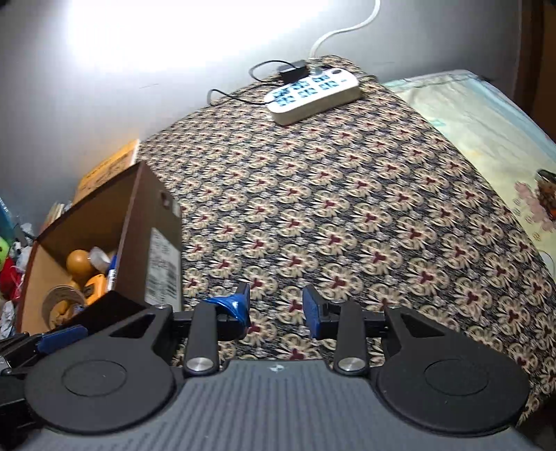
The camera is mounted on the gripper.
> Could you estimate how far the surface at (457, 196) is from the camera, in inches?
10.1
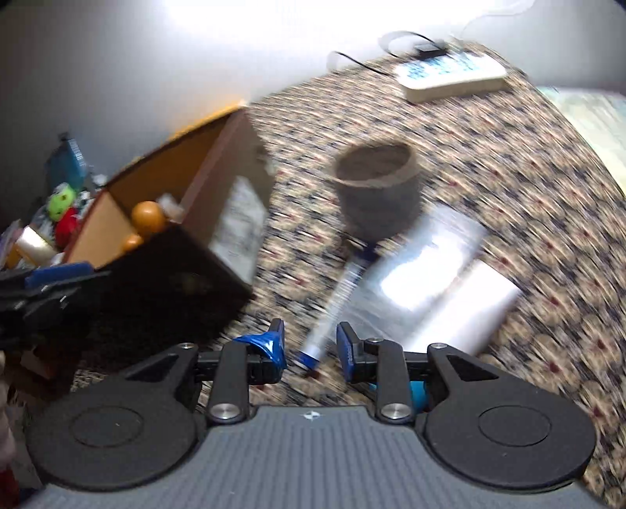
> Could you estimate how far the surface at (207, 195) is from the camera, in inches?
9.2
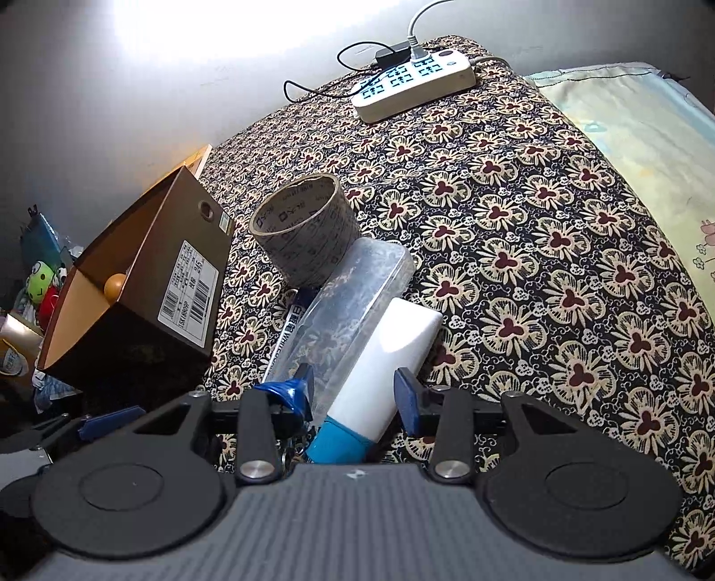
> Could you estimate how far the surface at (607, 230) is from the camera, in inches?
7.6
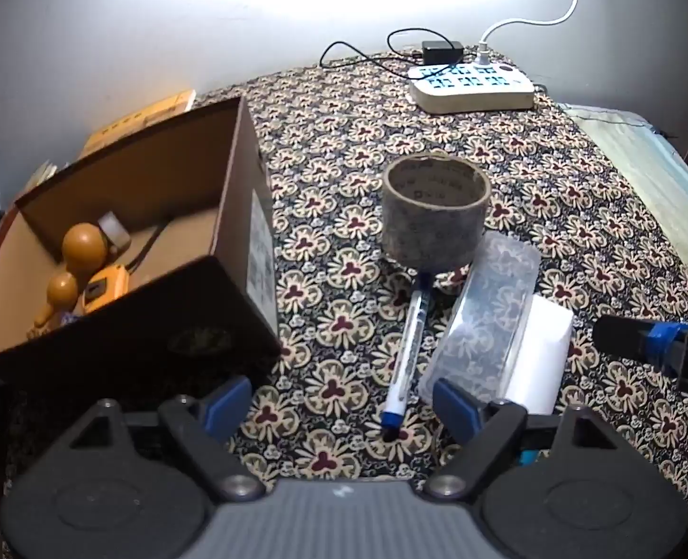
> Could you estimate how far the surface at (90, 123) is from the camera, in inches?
21.3
